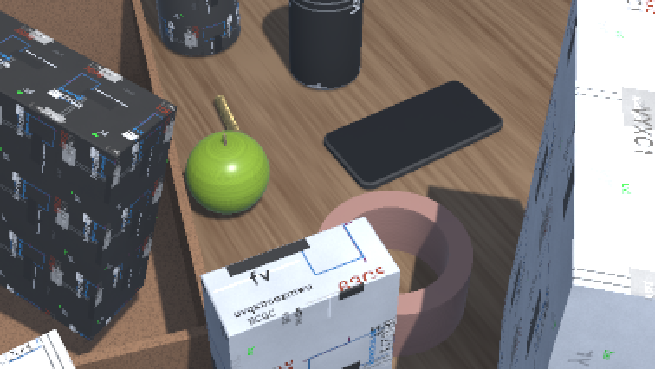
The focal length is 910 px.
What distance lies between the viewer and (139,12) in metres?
0.699

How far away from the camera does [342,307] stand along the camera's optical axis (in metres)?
0.452

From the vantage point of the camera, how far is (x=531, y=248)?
19.62 inches

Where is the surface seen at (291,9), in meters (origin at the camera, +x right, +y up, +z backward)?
(-0.031, 0.151, -0.771)

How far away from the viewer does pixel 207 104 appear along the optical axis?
0.805 metres

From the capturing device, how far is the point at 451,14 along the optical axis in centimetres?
90.0

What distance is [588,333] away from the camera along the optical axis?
1.102ft

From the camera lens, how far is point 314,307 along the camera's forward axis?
17.37 inches

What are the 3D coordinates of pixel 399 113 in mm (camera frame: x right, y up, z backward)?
(63, 62, -786)

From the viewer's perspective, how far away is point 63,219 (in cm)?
53.1

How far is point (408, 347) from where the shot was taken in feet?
2.047
